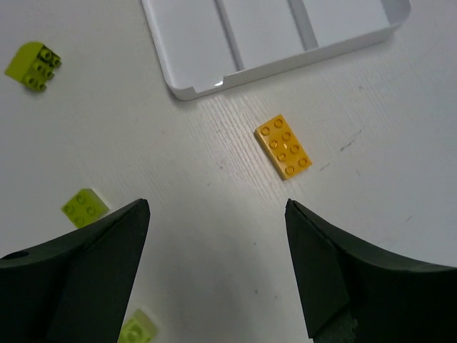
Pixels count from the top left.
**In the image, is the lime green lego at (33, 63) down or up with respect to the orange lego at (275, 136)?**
up

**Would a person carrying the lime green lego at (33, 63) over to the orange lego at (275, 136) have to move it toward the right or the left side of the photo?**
right

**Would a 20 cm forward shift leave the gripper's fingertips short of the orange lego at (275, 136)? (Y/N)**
N

